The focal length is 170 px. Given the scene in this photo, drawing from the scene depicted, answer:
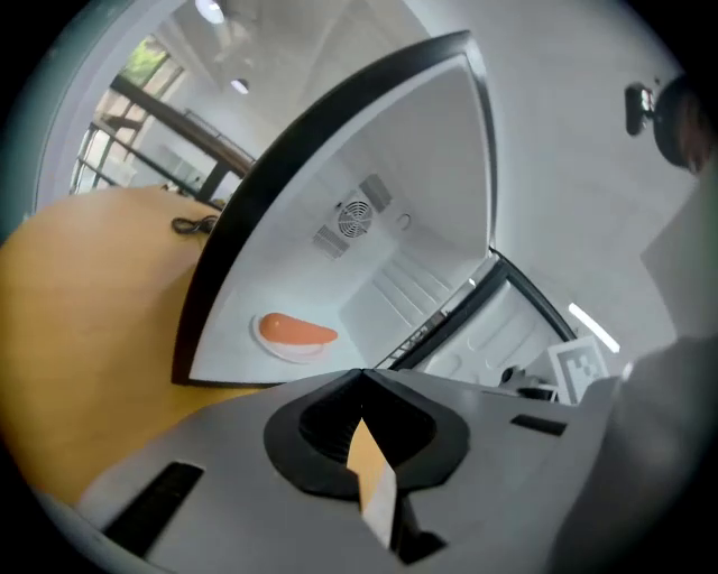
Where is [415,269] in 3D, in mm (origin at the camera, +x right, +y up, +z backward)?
(148, 50, -447)

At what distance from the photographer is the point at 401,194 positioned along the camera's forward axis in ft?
1.29

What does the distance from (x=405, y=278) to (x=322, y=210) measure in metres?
0.28

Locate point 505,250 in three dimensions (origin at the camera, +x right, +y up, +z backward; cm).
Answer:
(32.5, 8.4, -31.0)

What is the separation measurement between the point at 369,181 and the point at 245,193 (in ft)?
1.04

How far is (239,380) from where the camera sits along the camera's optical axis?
18.5 centimetres

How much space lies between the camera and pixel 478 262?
1.129ft

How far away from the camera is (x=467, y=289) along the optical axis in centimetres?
35.0

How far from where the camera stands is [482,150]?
0.15 meters

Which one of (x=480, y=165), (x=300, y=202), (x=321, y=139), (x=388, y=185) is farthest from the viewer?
(x=388, y=185)

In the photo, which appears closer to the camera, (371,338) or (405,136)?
(405,136)

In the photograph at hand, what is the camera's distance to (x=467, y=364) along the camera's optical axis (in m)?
0.34

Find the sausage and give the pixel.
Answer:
(295,331)

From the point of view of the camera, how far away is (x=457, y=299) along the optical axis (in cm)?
36.0

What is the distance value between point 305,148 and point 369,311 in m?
0.46

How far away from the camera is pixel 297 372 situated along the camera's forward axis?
266mm

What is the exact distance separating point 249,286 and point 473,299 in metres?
0.49
